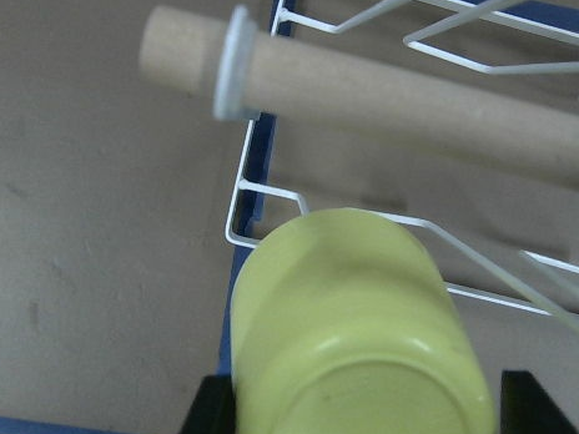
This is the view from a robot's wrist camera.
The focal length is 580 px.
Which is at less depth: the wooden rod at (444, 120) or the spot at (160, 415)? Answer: wooden rod at (444, 120)
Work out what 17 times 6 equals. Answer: 17 times 6 equals 102.
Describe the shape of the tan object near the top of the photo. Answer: It is a long, straight cylinder.
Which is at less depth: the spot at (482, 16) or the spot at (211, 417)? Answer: spot at (211, 417)
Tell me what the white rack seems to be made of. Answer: The white rack seems to be made of coated metal wire.
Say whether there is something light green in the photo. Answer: Yes, there is.
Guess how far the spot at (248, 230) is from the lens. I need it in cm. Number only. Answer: 27.5
